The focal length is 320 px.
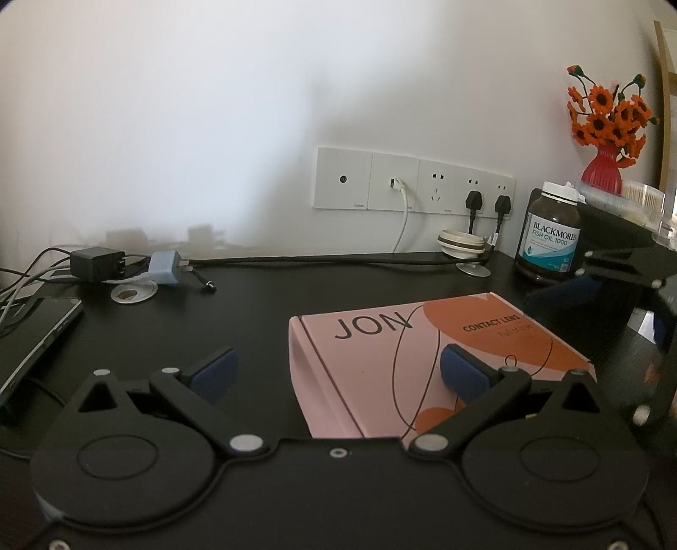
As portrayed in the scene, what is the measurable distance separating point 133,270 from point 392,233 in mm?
392

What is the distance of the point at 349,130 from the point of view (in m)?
0.426

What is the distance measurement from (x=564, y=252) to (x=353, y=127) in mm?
378

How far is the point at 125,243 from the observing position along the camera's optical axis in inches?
14.67

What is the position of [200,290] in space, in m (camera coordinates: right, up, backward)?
(-0.154, -0.015, -0.327)

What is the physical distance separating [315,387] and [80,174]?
16.94 inches

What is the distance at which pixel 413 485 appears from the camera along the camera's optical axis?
0.046 meters

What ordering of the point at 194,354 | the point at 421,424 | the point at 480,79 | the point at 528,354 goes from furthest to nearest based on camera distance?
the point at 480,79, the point at 194,354, the point at 528,354, the point at 421,424

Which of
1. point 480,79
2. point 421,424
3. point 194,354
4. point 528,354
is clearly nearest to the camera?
point 421,424

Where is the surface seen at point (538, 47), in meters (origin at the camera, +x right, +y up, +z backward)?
(0.443, 0.512, -0.458)

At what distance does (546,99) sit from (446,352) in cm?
71.7

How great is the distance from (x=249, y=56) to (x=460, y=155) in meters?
0.381

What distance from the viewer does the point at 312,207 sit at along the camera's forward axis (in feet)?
1.480

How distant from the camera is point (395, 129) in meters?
0.448

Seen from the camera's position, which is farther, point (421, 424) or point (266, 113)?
point (266, 113)

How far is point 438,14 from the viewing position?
1.255 ft

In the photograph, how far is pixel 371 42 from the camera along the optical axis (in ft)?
1.244

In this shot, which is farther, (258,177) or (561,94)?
(561,94)

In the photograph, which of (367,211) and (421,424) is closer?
(421,424)

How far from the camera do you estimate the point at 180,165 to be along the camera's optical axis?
0.366 m

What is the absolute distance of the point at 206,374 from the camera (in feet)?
0.344

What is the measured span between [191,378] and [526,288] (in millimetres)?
467

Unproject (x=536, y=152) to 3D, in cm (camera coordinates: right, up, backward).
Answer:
(43.4, 27.2, -56.2)
